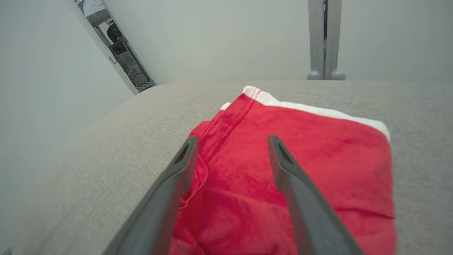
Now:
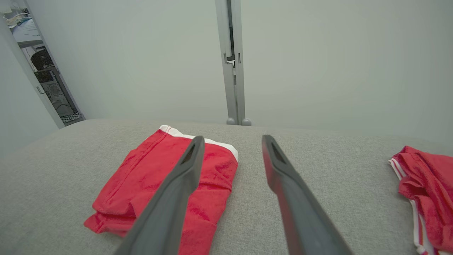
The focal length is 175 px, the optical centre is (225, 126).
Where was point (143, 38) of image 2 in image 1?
out of view
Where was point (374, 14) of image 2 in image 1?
out of view
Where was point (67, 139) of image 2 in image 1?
[136, 108]
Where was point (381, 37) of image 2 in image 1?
out of view
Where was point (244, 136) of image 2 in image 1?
[367, 99]
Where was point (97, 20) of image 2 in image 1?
out of view
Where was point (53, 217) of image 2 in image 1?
[122, 209]
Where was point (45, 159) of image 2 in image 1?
[117, 131]
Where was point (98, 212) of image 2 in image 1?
hidden
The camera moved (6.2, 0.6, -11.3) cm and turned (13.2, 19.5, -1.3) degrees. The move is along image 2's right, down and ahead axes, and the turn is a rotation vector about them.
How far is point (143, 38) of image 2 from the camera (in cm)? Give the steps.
In image 1: out of view, so can't triangulate
Depth by eye: about 70.7 cm
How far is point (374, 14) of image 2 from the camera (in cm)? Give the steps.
In image 1: out of view, so can't triangulate
Depth by eye: about 45.9 cm
